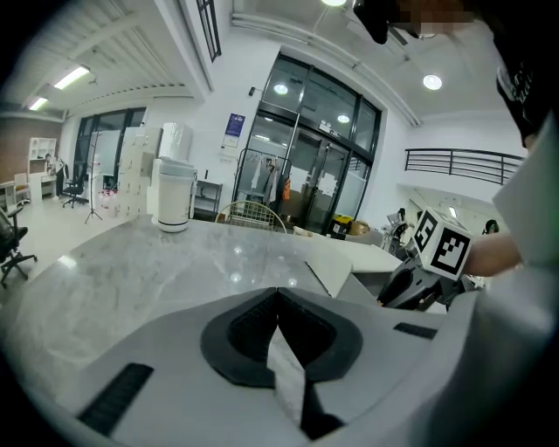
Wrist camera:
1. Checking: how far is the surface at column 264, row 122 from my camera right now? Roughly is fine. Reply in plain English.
2.5m, roughly.
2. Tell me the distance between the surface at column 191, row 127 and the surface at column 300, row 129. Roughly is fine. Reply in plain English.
roughly 2.3m
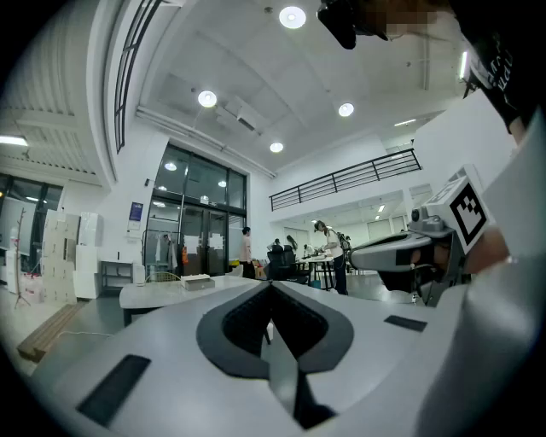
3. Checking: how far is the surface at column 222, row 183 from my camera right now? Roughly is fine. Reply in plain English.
4.9m, roughly.
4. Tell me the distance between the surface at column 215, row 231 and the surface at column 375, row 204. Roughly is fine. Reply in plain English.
roughly 6.0m
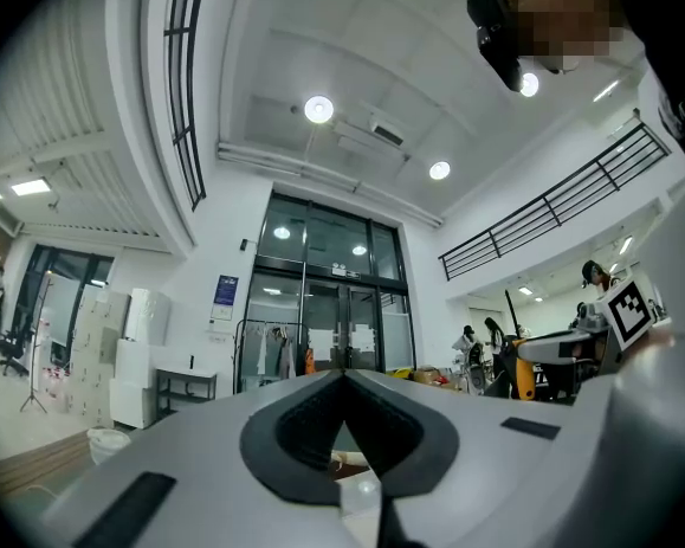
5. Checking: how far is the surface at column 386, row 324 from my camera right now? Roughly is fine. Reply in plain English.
3.7m, roughly.
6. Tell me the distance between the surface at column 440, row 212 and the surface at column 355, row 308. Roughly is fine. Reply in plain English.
roughly 4.5m
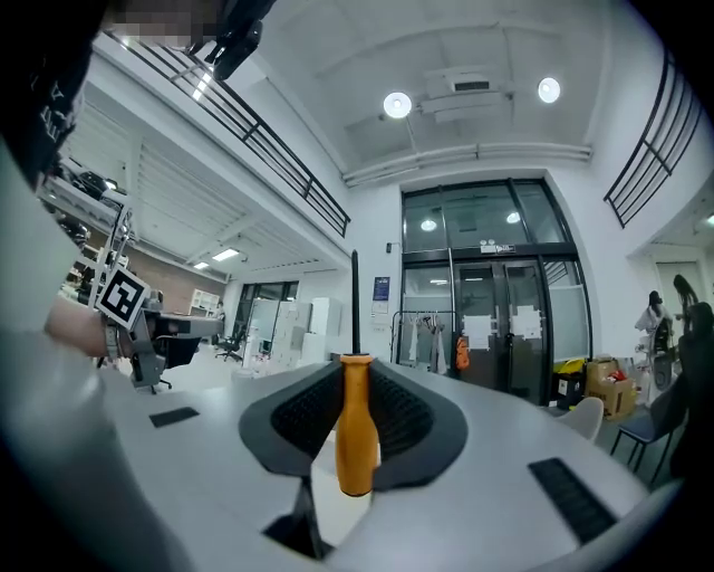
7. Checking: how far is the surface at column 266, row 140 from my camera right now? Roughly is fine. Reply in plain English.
1.9m, roughly.
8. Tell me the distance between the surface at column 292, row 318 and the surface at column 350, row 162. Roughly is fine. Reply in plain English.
roughly 4.2m
